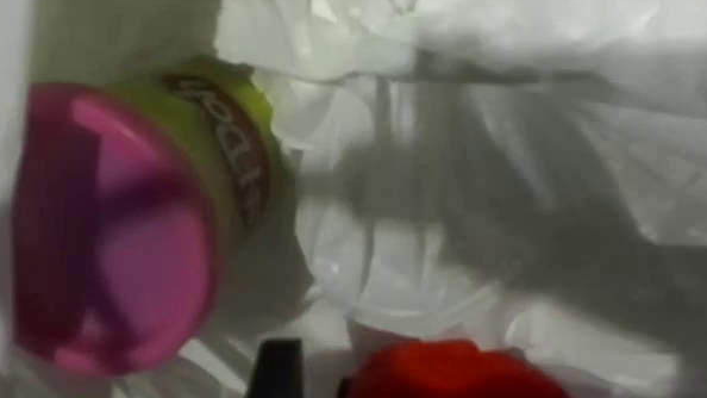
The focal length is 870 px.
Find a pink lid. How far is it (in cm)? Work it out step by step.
Position in the image: (114, 225)
Edges: (114, 100), (114, 374)
Apparent size = 374 − 100 = 274 px
True size ≈ 4.7 cm
Distance = focal length × true size / apparent size = 870 × 4.7 / 274 = 14.9 cm
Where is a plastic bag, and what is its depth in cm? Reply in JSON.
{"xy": [690, 64], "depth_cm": 14.8}
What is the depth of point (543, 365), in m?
0.18
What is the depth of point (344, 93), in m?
0.17
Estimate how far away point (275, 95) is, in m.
0.18
